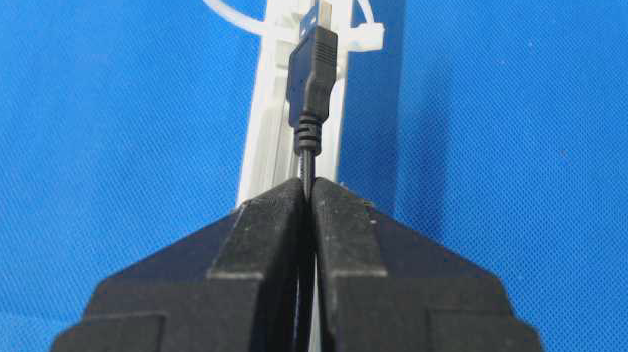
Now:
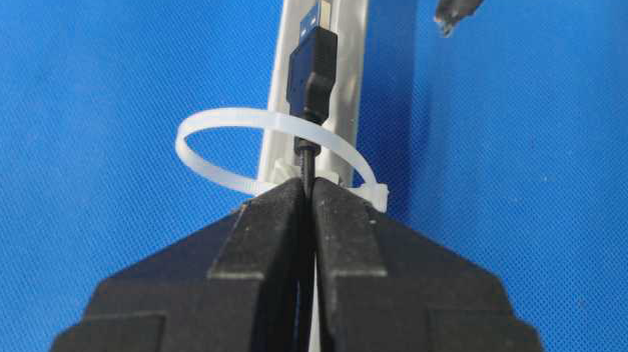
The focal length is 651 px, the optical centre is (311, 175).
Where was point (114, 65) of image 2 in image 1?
out of view
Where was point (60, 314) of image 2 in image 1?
[87, 155]
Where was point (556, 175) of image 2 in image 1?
[540, 42]
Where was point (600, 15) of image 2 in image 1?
out of view
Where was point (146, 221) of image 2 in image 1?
[163, 78]
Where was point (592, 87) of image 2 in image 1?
out of view
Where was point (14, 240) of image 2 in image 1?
[42, 93]
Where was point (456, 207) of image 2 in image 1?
[447, 69]
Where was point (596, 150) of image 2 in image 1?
[577, 21]
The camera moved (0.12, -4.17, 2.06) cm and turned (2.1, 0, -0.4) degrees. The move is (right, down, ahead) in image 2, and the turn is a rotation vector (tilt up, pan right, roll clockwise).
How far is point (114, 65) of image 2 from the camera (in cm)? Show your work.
Same point in image 1: out of view, so can't triangulate
Estimated depth ≈ 23.6 cm
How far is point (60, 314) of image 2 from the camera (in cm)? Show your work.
Same point in image 1: (87, 155)
Lens distortion: small
With the camera's turn undone = (87, 155) rotated by (-2.1, 0, 0.4) degrees = (87, 177)
Disparity in y = 177 − 314 = -137 px
Pixels from centre = 177 − 175 = 2 px
Depth = (focal length × move down − pixels from centre × move ahead) / disparity = (651 × (-4.17) − 2 × 2.06) / (-137) = (-2714.67 − 4.12) / (-137) = -2718.79 / (-137) = 19.8 cm
